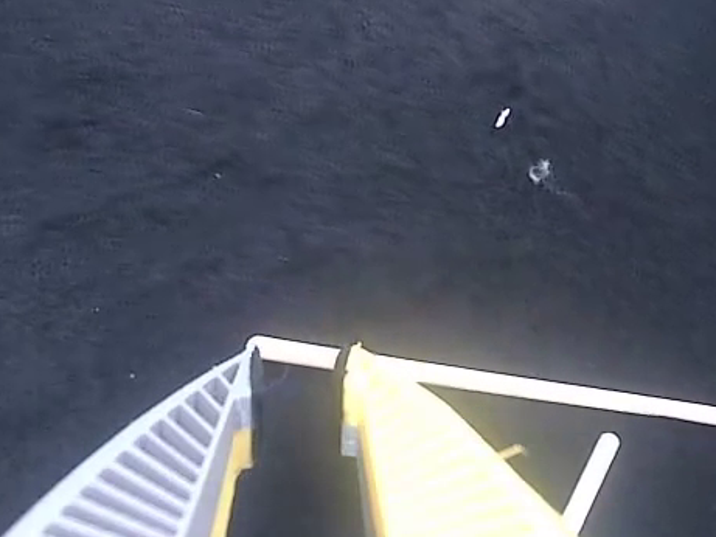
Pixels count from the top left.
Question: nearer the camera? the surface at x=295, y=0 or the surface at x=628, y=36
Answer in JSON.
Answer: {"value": "surface at x=295, y=0"}

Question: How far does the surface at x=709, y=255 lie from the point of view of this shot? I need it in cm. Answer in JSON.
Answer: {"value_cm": 23.8}

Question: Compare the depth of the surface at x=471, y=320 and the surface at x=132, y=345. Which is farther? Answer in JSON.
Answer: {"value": "surface at x=471, y=320"}

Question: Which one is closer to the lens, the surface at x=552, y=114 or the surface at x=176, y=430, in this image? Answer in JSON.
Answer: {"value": "surface at x=176, y=430"}

